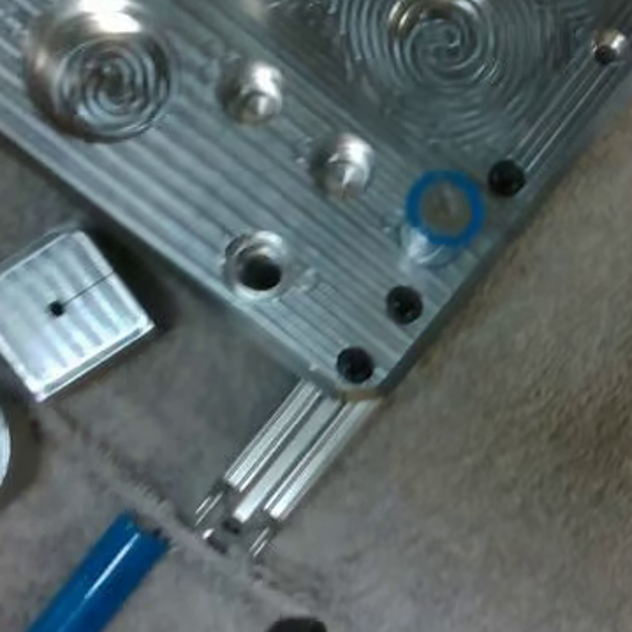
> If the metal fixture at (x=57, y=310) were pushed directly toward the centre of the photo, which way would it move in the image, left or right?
Right.
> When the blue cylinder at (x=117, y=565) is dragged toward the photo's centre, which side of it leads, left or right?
Right.
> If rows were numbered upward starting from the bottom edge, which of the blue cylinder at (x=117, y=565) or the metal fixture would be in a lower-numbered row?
The blue cylinder.
